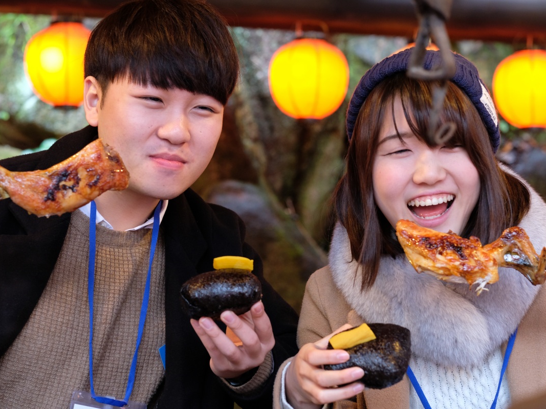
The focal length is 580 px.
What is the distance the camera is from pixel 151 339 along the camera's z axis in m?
2.72

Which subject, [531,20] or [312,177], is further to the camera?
[312,177]

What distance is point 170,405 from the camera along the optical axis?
2.54m

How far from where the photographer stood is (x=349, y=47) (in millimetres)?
9715

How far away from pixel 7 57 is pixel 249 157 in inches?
159

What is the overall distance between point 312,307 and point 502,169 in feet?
3.61

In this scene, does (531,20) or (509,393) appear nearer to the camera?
(509,393)

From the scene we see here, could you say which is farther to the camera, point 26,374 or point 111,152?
point 26,374

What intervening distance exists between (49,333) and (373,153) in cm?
162

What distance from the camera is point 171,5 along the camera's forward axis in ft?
8.73

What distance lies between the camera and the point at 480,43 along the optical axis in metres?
9.81

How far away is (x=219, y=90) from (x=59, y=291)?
3.77 ft

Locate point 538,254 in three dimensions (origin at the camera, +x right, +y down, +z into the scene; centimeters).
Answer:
(106, 20, 234)

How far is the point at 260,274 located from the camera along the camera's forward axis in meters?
3.05

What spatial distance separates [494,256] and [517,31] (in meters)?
4.36

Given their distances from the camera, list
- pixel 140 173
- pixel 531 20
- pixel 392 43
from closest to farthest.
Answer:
pixel 140 173 < pixel 531 20 < pixel 392 43

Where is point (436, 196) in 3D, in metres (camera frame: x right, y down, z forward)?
(0.67, -0.03, 2.38)

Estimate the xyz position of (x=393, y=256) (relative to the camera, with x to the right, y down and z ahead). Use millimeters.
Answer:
(541, 233, 2610)

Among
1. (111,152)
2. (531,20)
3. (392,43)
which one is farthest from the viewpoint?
(392,43)

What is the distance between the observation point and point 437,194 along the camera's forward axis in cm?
238

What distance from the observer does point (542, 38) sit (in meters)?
5.91

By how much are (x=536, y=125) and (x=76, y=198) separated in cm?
558

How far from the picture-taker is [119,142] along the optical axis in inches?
95.2
